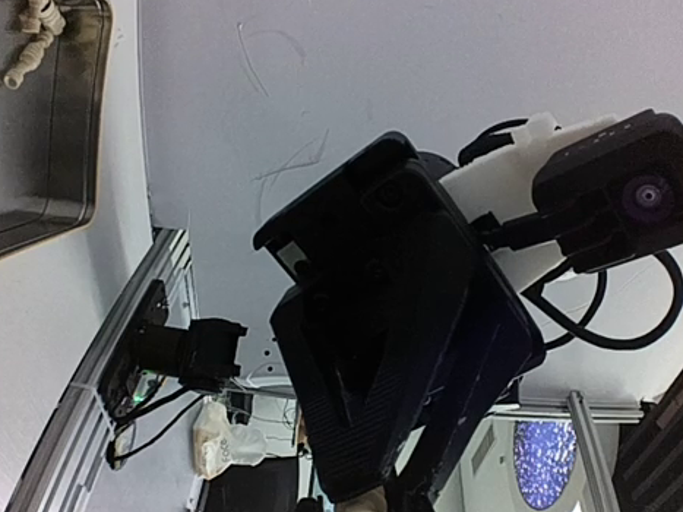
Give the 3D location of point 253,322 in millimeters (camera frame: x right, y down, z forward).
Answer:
(-145, 109, 809)

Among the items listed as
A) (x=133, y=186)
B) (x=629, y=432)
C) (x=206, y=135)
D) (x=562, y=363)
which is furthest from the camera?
(x=629, y=432)

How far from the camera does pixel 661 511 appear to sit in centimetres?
194.6

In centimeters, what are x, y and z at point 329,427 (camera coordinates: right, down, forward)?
(-0.3, 4.0, 11.1)

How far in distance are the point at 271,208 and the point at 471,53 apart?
33.3cm

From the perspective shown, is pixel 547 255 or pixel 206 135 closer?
pixel 547 255

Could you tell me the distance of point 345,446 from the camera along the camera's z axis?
0.10 m

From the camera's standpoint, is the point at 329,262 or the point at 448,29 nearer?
the point at 329,262

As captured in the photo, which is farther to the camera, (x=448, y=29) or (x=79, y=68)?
(x=448, y=29)

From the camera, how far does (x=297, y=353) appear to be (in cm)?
14.0

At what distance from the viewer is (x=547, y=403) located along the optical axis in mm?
877

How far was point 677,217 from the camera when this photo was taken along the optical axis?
0.12m

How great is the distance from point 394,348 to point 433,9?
19.73 inches

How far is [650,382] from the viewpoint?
839mm

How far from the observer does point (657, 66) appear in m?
0.51

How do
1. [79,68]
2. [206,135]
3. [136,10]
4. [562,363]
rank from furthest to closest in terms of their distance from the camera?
[562,363], [206,135], [136,10], [79,68]

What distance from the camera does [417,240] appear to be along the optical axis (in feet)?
0.46

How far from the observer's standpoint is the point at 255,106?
59.0 cm

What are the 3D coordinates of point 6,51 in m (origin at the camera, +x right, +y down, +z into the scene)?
(-0.245, -0.148, 0.287)

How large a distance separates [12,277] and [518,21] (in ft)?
1.88

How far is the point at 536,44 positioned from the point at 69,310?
0.59 meters

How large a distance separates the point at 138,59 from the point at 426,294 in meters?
0.54

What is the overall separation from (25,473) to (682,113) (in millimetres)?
853
